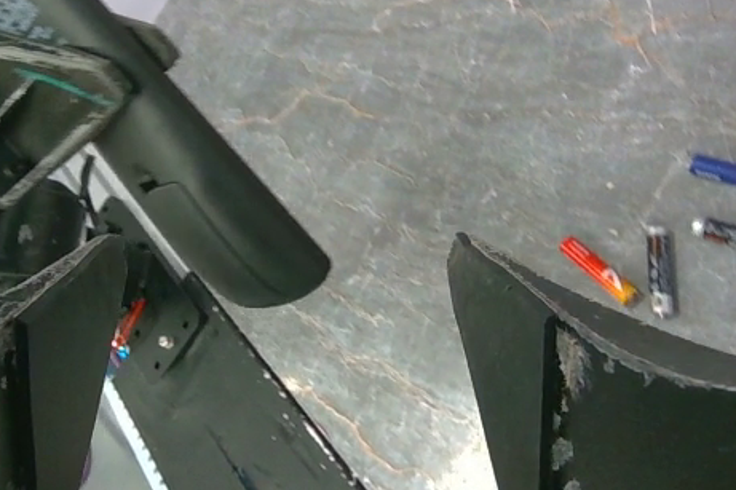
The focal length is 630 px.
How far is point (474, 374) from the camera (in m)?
0.132
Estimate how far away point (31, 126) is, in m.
0.212
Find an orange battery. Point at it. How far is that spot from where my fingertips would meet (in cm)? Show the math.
Where the fingertips would meet: pixel (283, 251), depth ≈ 14.9 cm
Orange battery: pixel (573, 249), depth ≈ 32.3 cm
Forward = object depth - fingertip depth = 32.3 - 14.9 = 17.4 cm
Right of the fingertips ≈ 14.8 cm
Down from the fingertips ≈ 2.1 cm
Distance = sqrt(forward^2 + right^2 + down^2) = sqrt(17.4^2 + 14.8^2 + 2.1^2) = 22.9 cm
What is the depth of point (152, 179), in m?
0.204
